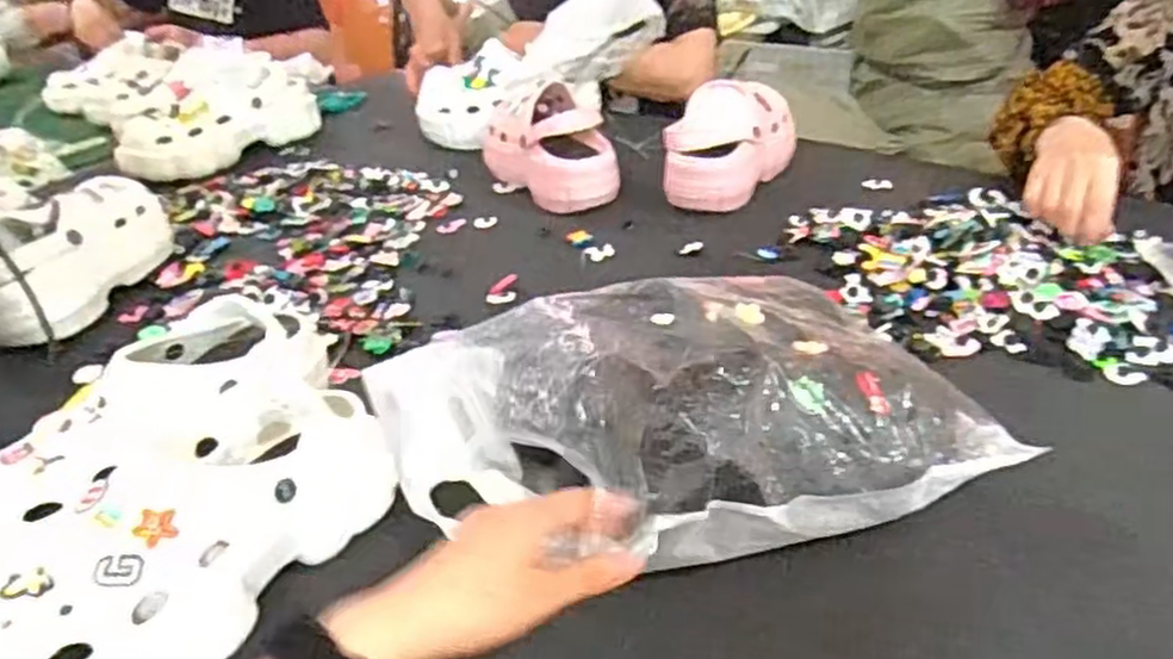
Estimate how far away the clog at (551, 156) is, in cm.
100.9
